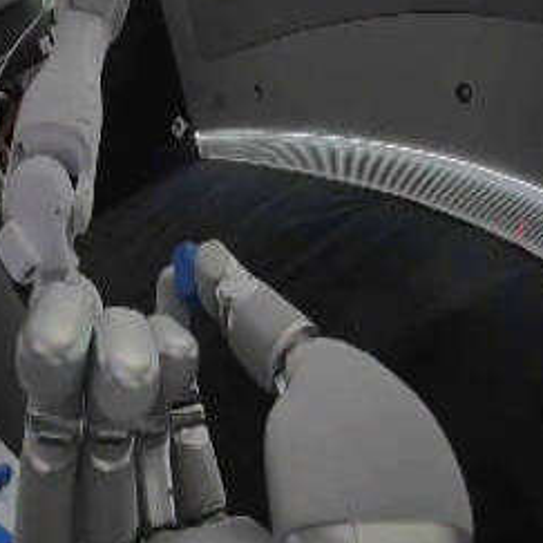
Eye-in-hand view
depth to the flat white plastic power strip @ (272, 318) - can't see any flat white plastic power strip
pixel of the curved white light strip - (441, 193)
